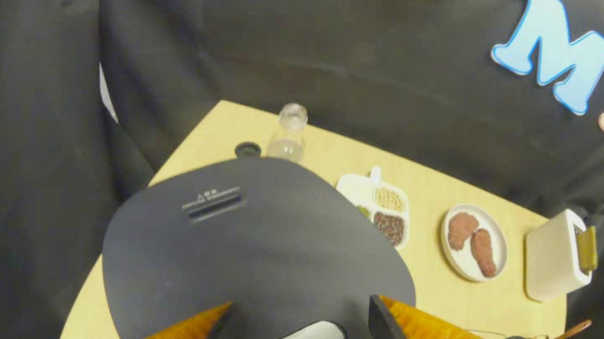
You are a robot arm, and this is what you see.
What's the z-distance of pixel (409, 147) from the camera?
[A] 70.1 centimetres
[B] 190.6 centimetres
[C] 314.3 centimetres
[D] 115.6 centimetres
[A]
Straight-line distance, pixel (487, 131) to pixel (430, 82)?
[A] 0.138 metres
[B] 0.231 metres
[B]
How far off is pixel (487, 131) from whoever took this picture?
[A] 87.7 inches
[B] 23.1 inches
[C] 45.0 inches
[B]
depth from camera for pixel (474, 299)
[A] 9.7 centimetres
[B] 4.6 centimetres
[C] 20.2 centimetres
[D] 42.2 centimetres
[D]
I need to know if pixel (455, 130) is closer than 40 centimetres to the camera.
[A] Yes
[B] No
[B]
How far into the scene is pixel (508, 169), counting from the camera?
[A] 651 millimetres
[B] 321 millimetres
[A]
